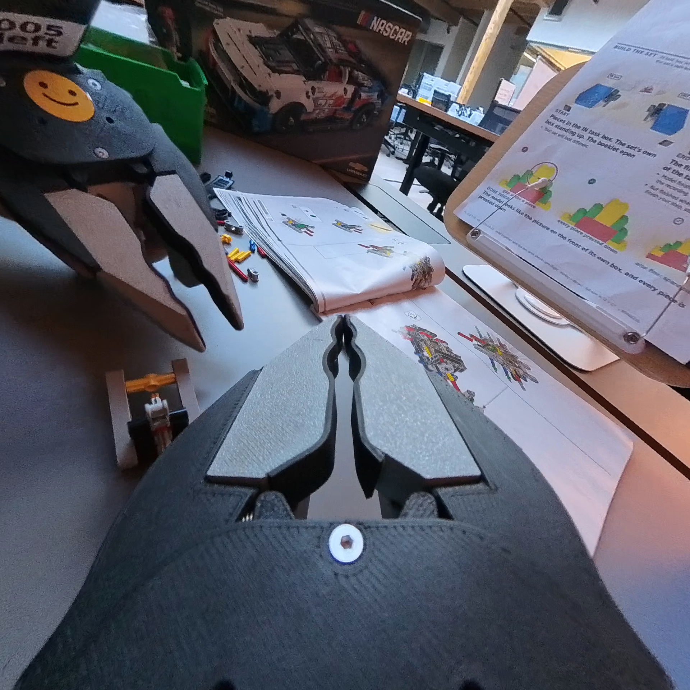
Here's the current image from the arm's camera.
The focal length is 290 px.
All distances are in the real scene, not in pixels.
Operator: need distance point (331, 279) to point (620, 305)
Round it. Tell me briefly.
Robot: 29 centimeters
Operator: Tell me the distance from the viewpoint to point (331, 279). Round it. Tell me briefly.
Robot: 30 centimeters from the camera.
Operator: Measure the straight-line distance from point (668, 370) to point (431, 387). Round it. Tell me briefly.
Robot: About 32 centimeters, straight-line.
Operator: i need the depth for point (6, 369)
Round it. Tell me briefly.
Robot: 16 centimeters or so.
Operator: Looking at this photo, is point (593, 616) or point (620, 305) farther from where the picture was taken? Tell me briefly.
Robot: The more distant is point (620, 305).
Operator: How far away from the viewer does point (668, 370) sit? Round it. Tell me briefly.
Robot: The camera is 27 centimeters from point (668, 370).
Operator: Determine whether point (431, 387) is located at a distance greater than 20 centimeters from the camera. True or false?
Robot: False.
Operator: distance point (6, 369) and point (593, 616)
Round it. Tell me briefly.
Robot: Best guess: 26 centimeters.
